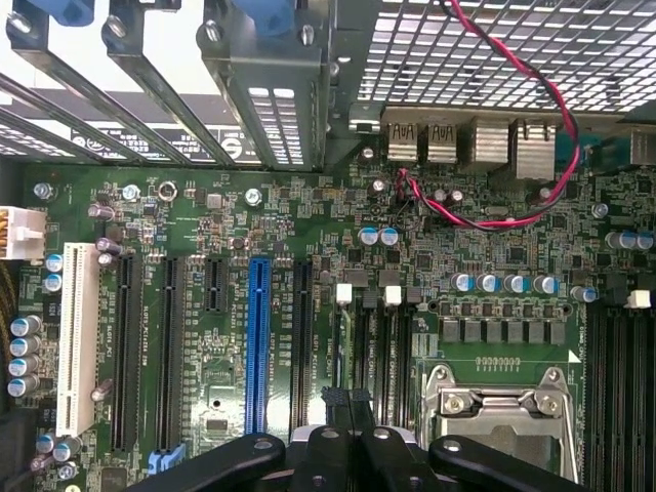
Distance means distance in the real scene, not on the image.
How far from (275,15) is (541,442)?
0.214 m

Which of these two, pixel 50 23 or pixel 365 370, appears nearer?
pixel 50 23

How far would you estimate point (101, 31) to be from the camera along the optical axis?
0.283 ft

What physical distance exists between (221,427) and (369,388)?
0.240 feet

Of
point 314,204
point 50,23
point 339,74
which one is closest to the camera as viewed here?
point 50,23

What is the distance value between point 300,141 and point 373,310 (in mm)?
79

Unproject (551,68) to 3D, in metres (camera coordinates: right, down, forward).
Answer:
(0.072, -0.058, 0.128)

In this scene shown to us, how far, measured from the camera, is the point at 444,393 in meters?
0.193

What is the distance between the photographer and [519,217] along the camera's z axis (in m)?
0.200

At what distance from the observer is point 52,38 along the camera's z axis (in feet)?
0.288

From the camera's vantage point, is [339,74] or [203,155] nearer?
[339,74]

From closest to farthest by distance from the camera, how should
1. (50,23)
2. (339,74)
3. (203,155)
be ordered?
(50,23), (339,74), (203,155)

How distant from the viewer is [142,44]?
8.9 cm

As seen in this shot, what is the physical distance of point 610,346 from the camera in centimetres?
19.6

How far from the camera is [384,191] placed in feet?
0.640

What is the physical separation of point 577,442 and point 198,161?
0.228 metres

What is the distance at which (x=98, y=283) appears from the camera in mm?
191

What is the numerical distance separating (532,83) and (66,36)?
13.9 centimetres

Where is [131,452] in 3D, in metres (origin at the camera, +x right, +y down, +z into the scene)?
(-0.094, 0.097, 0.192)

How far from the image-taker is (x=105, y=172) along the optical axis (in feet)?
0.637

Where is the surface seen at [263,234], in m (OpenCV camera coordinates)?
(-0.031, -0.008, 0.196)

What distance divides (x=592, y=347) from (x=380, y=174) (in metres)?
0.135
